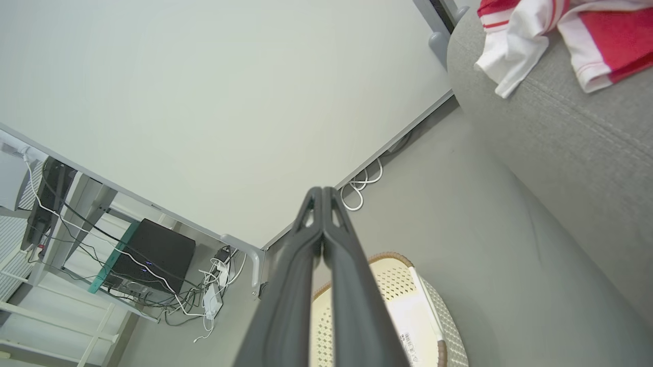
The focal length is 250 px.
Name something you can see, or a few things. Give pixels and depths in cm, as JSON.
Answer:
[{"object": "clothing", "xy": [528, 40], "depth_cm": 21.3}]

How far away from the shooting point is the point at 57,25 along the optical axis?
513mm

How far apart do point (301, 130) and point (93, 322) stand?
8.673ft

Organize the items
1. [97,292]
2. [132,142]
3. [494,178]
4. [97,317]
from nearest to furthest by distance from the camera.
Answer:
[494,178] < [132,142] < [97,292] < [97,317]

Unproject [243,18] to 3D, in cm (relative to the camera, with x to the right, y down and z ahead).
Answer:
(-18.3, -37.3, 55.7)

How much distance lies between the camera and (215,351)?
1032 millimetres

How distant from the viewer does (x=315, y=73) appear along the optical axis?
64.6 centimetres

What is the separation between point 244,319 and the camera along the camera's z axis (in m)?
0.995

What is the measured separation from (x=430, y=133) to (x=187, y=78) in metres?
0.713

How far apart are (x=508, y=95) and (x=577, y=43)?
0.073 metres

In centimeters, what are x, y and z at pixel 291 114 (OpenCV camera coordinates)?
(-9.2, -19.1, 70.5)

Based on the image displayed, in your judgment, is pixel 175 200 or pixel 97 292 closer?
pixel 175 200

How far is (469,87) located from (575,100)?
17.4 centimetres

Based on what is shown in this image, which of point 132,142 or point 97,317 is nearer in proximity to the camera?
point 132,142

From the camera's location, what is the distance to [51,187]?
0.898 m

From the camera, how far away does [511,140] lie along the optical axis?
287mm

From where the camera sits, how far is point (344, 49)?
619 millimetres

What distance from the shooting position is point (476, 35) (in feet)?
1.050
